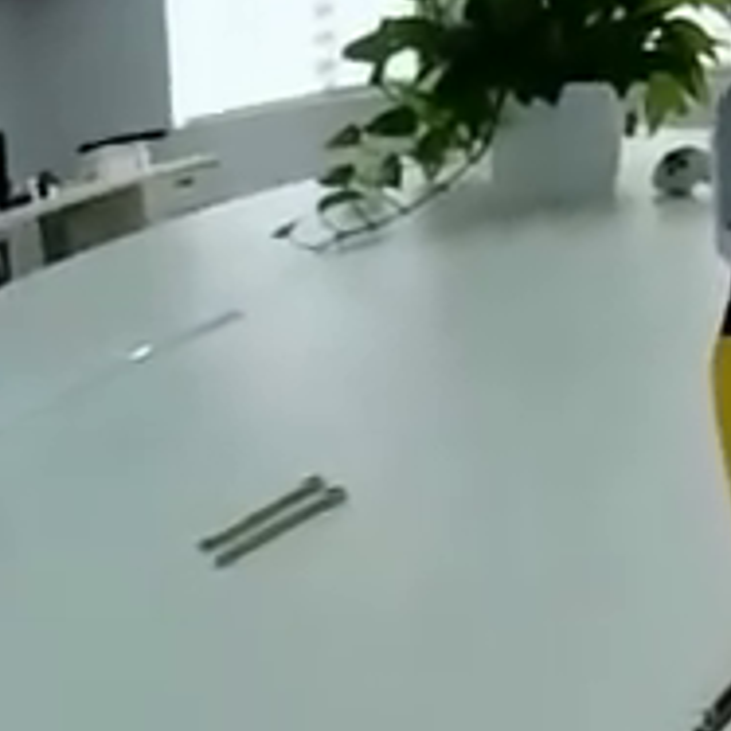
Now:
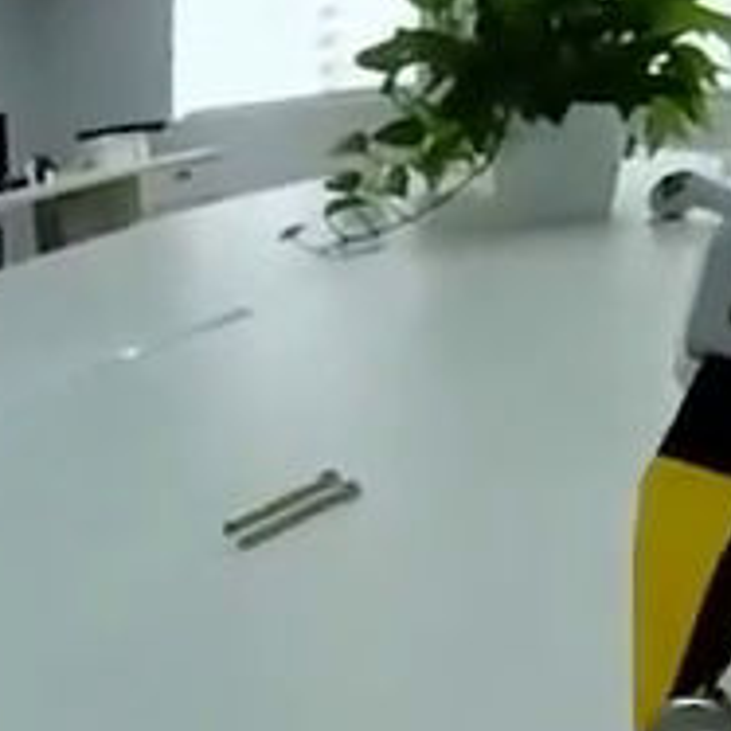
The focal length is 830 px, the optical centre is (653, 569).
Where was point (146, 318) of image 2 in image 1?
[147, 322]
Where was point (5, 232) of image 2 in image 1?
[11, 248]
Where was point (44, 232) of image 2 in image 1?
[51, 245]
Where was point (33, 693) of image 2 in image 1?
[21, 725]
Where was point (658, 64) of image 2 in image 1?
[653, 40]
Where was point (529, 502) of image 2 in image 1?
[532, 495]
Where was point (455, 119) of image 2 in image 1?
[448, 106]
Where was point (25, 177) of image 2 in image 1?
[28, 193]
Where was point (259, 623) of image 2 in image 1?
[250, 639]
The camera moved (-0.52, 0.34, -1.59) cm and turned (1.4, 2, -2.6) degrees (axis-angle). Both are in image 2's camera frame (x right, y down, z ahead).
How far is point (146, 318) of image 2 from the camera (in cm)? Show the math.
Same point in image 1: (147, 322)
Lens distortion: too large to triangulate
Depth by eye ≈ 49.2 cm
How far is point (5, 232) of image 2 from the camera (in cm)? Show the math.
Same point in image 1: (11, 248)
Lens distortion: too large to triangulate
Depth by eye ≈ 275.2 cm
